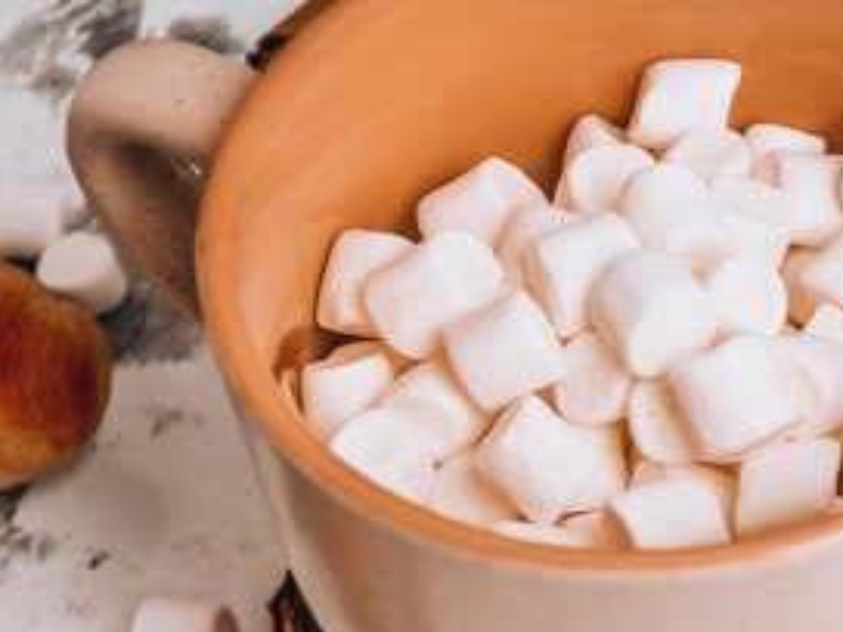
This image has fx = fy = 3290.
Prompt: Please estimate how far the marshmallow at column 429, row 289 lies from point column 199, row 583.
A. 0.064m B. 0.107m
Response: B

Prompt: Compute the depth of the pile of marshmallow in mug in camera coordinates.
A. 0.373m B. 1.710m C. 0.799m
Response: A

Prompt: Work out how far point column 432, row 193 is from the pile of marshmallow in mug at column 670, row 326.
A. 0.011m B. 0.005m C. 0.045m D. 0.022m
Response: C

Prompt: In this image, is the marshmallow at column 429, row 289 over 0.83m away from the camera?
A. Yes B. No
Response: B

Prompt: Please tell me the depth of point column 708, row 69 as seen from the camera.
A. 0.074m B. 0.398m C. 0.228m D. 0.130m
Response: B

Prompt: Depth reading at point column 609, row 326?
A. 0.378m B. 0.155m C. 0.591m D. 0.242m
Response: A

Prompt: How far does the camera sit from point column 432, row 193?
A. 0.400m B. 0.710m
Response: A

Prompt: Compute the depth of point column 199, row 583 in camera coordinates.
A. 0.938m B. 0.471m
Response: B

